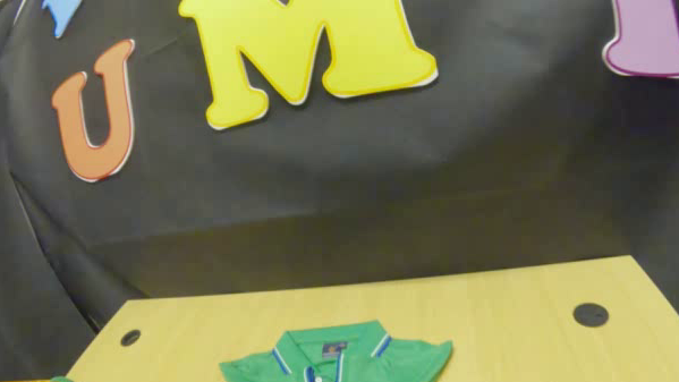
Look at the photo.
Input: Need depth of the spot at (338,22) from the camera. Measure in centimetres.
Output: 43 cm
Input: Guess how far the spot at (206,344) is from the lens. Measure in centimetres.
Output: 52 cm
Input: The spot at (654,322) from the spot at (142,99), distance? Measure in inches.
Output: 35 in
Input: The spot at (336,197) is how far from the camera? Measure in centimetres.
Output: 51 cm
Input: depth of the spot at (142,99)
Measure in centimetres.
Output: 55 cm
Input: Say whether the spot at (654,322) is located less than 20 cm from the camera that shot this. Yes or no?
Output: no
